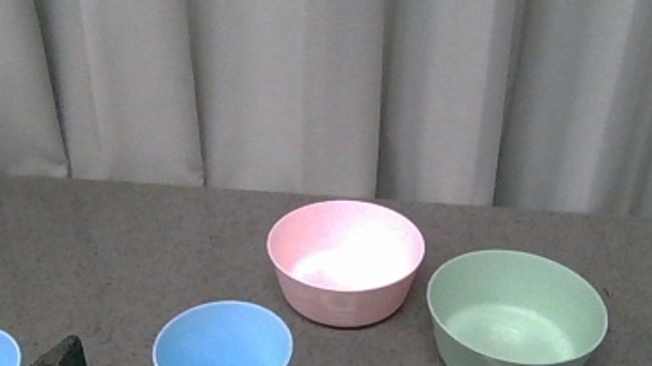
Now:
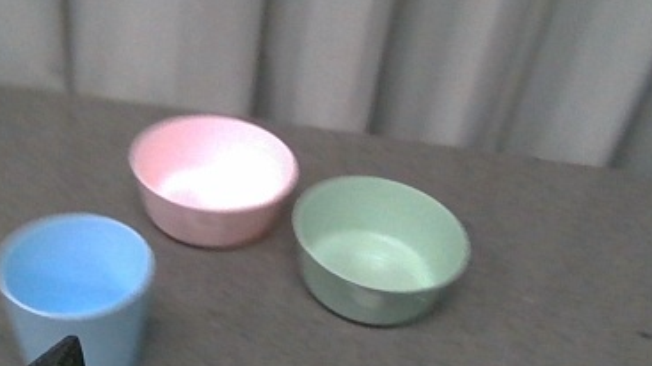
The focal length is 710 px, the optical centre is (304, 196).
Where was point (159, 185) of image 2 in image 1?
[293, 269]
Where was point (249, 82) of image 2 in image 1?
[373, 164]
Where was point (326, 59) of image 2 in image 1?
[446, 137]
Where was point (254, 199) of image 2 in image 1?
[385, 278]
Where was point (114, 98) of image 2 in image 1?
[247, 189]
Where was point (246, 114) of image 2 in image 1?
[371, 195]
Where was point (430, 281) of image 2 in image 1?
[571, 353]
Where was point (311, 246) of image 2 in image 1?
[445, 321]
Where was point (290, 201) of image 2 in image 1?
[421, 278]
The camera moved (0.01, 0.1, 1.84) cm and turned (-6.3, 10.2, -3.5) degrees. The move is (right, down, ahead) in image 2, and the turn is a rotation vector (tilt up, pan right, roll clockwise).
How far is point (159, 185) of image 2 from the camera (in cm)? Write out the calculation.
Match in image 1: (293, 269)
Lens distortion: small
With the camera's turn undone = (293, 269) rotated by (6.3, -10.2, 3.5) degrees = (163, 186)
Disparity in x = 163 - 159 = 4 px, too small to triangulate
Estimated depth ~ 54.8 cm
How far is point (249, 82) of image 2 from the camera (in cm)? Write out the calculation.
Match in image 1: (373, 164)
Lens distortion: small
With the camera's turn undone = (373, 164) rotated by (6.3, -10.2, 3.5) degrees = (251, 85)
Disparity in y = 85 - 82 = 3 px, too small to triangulate
Estimated depth ~ 65.9 cm
